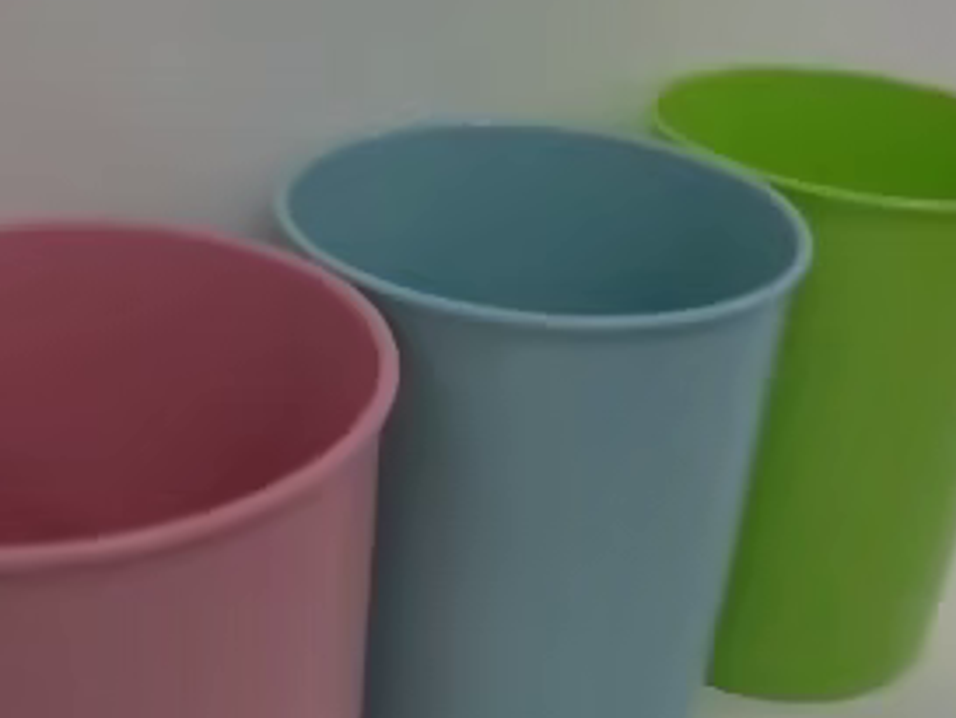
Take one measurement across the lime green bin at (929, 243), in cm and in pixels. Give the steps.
True size ≈ 24.7 cm
Edges: (859, 76), (917, 648)
Size in pixels = √((917 - 859)² + (648 - 76)²) = 575 px
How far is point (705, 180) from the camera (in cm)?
47.5
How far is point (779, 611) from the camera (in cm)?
54.8
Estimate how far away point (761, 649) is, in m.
0.56
